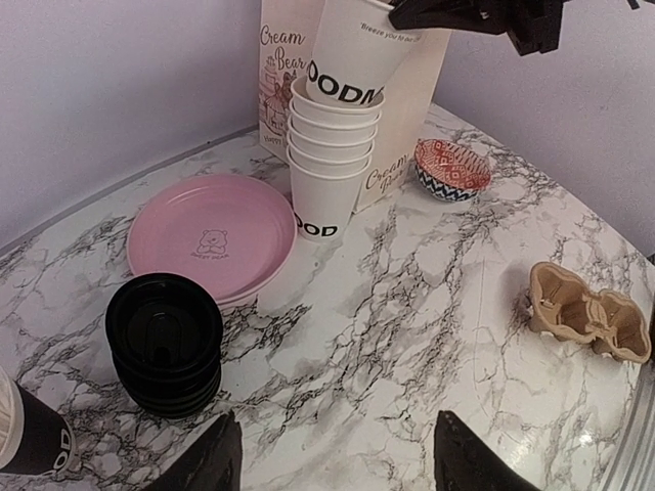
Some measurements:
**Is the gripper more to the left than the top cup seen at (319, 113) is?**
no

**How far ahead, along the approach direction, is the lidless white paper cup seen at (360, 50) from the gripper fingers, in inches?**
Looks like 7.8 in.

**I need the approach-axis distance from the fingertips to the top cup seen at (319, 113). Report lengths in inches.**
Estimated 9.5 in.

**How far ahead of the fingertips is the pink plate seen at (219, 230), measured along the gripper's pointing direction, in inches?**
I'd say 12.3 in.

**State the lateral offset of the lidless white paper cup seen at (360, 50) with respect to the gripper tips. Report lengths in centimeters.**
From here, 1.8 cm to the right.

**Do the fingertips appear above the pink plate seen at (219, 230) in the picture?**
No.

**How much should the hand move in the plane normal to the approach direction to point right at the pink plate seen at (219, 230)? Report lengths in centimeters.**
The in-plane displacement from the gripper axis to the pink plate seen at (219, 230) amounts to 13.9 cm to the left and 5.5 cm down.

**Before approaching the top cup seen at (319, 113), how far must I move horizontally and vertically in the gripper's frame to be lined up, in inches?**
To center the top cup seen at (319, 113) on the tool axis, the gripper moves 0.5 in to the left and 3.1 in up.

